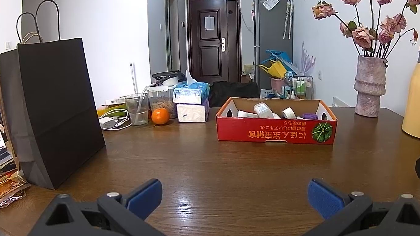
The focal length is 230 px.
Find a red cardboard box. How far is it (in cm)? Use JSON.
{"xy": [277, 131], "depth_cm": 60.8}
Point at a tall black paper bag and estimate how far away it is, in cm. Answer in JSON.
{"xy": [52, 115], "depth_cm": 40.0}
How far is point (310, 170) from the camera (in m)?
0.482
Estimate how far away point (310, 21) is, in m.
2.277
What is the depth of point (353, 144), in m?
0.595
